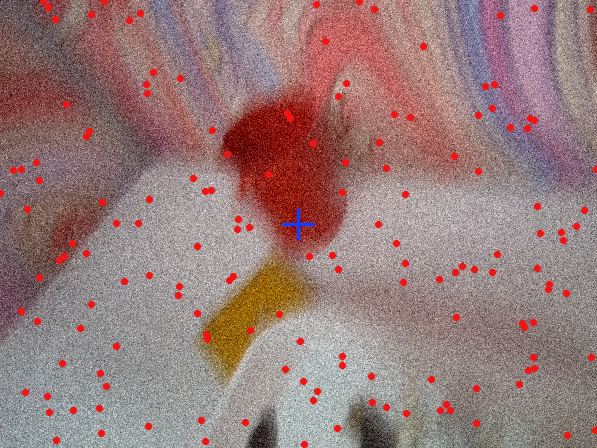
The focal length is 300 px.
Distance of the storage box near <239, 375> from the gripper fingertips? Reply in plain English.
The gap from the gripper tips to the storage box near <239, 375> is around 14.2 cm.

